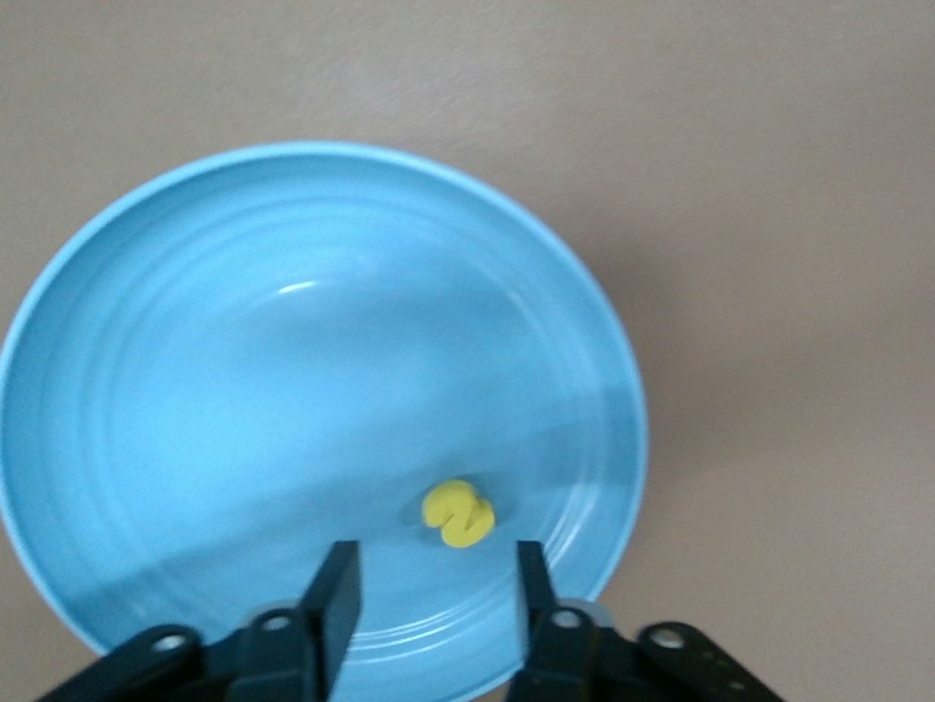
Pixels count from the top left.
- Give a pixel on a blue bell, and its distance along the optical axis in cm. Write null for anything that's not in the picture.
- null
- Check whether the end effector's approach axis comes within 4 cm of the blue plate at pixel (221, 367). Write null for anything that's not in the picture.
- no
